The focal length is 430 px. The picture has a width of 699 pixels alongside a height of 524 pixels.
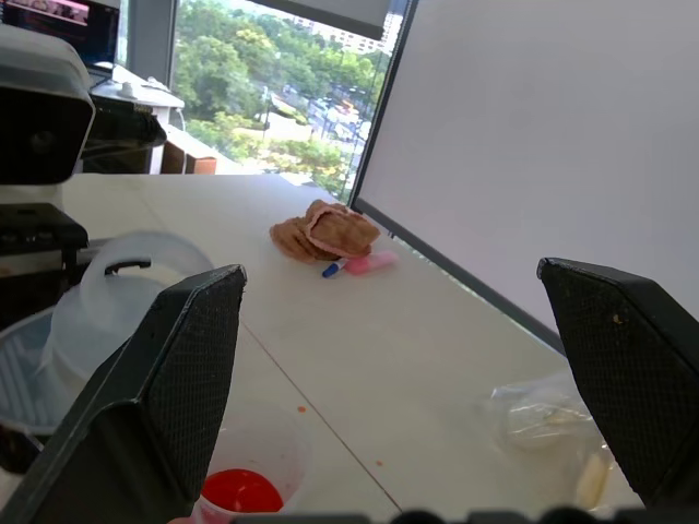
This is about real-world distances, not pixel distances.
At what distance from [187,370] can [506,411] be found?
0.434 metres

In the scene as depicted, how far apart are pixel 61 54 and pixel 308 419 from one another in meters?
0.339

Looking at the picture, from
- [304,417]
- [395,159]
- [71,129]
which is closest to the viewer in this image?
[71,129]

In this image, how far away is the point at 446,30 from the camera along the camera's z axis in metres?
0.790

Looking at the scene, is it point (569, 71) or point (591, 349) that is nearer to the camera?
point (591, 349)

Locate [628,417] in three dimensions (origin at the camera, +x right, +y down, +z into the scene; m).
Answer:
(0.048, 0.026, 0.072)

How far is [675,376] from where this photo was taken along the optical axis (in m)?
0.064

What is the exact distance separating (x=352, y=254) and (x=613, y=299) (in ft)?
1.938

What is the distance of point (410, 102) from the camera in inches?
34.02

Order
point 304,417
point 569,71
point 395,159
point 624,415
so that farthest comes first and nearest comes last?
point 395,159, point 569,71, point 304,417, point 624,415

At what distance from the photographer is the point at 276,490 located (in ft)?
1.038

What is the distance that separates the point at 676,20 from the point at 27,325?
0.754 metres

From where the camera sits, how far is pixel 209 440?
0.254 feet

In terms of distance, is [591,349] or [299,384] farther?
[299,384]

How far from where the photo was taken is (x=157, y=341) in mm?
67

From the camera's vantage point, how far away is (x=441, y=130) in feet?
2.679

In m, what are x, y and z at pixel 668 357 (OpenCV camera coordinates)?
(0.049, 0.014, 0.064)

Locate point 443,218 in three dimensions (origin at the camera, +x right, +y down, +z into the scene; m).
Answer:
(0.194, -0.084, 0.832)

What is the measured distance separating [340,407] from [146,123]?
328 mm

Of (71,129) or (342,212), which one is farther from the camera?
(342,212)

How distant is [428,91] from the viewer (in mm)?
831

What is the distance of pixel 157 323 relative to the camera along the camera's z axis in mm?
71

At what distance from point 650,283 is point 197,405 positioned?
84 mm
